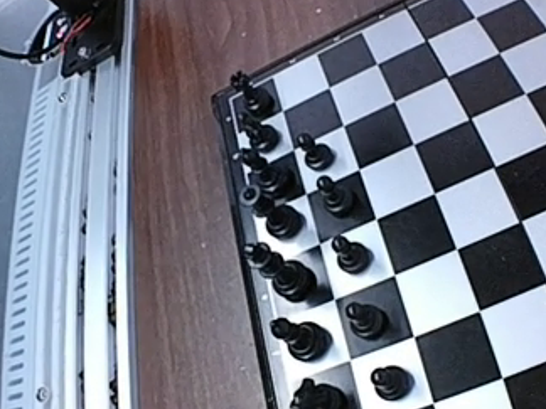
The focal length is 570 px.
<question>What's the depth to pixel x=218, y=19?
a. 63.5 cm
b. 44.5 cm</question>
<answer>b. 44.5 cm</answer>
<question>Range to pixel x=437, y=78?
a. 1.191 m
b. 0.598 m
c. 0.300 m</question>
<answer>c. 0.300 m</answer>
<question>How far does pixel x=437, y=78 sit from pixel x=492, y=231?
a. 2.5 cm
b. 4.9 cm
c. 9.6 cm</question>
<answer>c. 9.6 cm</answer>
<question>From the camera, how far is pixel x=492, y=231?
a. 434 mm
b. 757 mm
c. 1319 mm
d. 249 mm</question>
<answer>d. 249 mm</answer>
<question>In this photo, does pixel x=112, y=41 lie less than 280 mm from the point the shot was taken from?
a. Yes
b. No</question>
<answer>b. No</answer>
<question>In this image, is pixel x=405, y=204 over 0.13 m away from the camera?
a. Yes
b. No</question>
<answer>a. Yes</answer>
